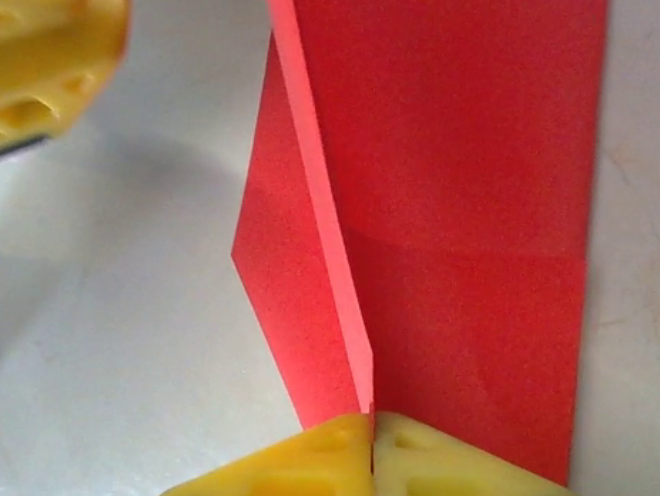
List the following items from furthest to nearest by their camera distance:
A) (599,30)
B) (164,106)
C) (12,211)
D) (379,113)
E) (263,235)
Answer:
(12,211), (164,106), (263,235), (379,113), (599,30)

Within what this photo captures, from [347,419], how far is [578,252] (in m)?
0.05

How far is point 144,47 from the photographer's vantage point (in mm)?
222

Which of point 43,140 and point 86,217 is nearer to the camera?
point 43,140

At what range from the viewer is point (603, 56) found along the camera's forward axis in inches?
3.84

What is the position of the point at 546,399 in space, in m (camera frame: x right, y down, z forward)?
(0.038, 0.026, 0.095)

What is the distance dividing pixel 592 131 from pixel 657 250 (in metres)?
0.02

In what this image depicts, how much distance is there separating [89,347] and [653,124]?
19.6cm

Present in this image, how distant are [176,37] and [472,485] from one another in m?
0.19

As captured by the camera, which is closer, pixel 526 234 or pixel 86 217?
pixel 526 234

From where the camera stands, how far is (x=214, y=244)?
0.17 meters

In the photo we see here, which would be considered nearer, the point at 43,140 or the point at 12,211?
the point at 43,140

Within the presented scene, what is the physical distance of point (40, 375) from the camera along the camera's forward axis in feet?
0.77

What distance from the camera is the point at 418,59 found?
0.412 feet

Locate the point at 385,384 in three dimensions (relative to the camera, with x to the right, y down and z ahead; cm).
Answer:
(1.1, 2.7, 11.2)

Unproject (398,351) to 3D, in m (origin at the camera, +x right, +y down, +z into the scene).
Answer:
(0.014, 0.021, 0.113)

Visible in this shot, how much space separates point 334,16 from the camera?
5.79 inches

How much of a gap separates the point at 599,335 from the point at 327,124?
0.08m

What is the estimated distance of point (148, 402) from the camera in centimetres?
17.9

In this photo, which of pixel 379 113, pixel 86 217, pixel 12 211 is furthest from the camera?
pixel 12 211

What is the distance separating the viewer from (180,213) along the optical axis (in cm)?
18.5

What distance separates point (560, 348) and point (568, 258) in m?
0.02

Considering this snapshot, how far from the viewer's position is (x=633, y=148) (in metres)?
0.09
